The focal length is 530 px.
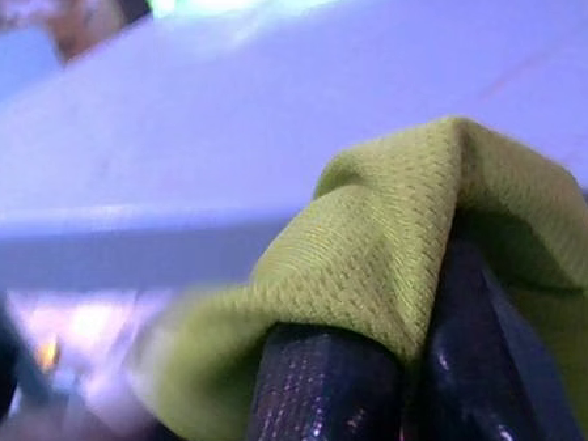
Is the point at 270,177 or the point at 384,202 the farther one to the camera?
the point at 270,177

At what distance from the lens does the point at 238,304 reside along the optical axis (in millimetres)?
66

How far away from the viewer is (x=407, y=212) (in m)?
0.069

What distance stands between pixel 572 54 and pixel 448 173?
9.73 inches

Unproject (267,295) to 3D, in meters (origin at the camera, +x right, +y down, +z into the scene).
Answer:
(-0.003, 0.009, 0.064)

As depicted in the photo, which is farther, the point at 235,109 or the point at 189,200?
the point at 235,109

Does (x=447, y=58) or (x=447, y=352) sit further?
(x=447, y=58)

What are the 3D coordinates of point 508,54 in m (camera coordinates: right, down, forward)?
(0.123, -0.095, 0.289)

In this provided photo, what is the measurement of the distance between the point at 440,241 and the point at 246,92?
11.90 inches

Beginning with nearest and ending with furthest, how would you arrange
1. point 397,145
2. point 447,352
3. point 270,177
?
point 447,352, point 397,145, point 270,177

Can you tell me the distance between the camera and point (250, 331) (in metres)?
0.068

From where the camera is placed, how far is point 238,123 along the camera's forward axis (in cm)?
30.6

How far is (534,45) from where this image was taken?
291 mm

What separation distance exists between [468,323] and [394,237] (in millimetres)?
14

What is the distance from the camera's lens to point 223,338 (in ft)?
0.236

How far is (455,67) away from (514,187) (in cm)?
23.3

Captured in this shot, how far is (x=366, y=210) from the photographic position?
0.073 m

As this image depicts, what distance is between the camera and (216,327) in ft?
0.235

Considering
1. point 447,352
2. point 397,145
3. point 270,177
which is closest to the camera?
point 447,352

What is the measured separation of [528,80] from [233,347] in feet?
0.785

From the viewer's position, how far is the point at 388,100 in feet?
0.915

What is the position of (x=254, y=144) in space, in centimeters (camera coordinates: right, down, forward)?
(-2.0, -3.9, 27.5)
